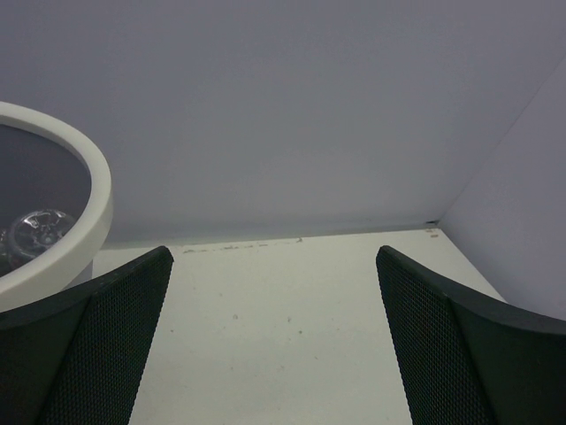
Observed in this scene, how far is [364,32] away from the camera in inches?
20.40

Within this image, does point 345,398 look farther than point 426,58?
No

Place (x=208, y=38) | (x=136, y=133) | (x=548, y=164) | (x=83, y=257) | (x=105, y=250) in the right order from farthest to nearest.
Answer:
1. (x=548, y=164)
2. (x=105, y=250)
3. (x=136, y=133)
4. (x=208, y=38)
5. (x=83, y=257)

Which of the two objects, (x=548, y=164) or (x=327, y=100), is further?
(x=548, y=164)

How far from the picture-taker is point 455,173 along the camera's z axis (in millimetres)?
863

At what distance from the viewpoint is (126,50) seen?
1.374 ft

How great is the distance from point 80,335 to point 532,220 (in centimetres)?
92.3

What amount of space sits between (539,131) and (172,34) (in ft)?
2.581

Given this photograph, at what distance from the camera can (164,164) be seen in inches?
21.38

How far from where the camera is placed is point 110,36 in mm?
403

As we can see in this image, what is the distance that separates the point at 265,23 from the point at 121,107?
0.224 meters

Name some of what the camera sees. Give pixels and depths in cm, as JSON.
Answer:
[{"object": "bin", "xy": [102, 199], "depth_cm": 26.2}]

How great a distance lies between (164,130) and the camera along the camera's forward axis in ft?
1.660

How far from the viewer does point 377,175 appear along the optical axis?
2.475ft

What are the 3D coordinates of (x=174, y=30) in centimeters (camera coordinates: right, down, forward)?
(-14.2, -22.9, 42.4)

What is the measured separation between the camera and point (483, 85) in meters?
0.686

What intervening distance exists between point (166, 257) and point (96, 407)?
0.068m

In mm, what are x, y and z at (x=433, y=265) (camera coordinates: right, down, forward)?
(340, 117, 806)
